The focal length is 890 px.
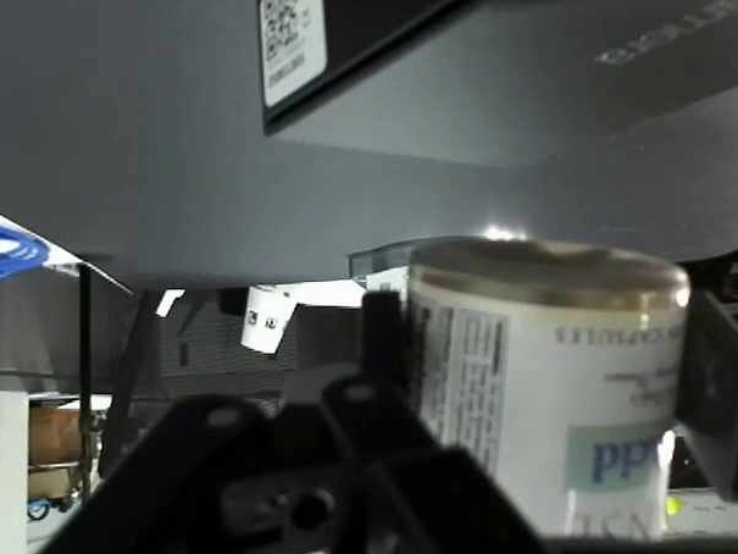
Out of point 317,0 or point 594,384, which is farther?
point 317,0

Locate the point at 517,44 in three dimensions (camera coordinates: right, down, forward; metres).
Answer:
(0.025, -0.039, 0.149)

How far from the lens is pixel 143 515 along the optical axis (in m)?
0.098

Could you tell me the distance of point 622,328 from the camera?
0.143 m

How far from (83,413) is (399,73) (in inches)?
119.42

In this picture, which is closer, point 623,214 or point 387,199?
point 387,199

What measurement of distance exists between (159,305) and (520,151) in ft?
3.730

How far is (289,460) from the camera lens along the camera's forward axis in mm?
119

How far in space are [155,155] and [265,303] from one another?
0.973 meters

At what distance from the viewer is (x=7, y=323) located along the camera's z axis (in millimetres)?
2694

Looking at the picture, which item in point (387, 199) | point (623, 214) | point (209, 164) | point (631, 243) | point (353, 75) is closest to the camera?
point (353, 75)

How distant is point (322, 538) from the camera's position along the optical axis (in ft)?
0.397

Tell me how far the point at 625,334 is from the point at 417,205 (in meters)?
0.566

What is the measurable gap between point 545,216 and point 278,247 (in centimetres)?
24.9

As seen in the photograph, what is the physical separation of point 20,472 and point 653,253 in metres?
2.333

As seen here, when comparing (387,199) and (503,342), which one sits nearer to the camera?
(503,342)

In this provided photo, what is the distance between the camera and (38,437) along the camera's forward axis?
310.6cm

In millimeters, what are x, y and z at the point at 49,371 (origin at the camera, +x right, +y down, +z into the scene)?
(-1031, 304, 2910)

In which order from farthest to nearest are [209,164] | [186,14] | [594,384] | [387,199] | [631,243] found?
[631,243]
[387,199]
[209,164]
[186,14]
[594,384]

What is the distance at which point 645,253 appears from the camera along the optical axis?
1.003 m

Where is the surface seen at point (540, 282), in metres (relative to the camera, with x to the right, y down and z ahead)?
(0.027, 0.001, 0.142)

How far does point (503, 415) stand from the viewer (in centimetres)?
14.5

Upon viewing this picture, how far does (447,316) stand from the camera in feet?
0.488
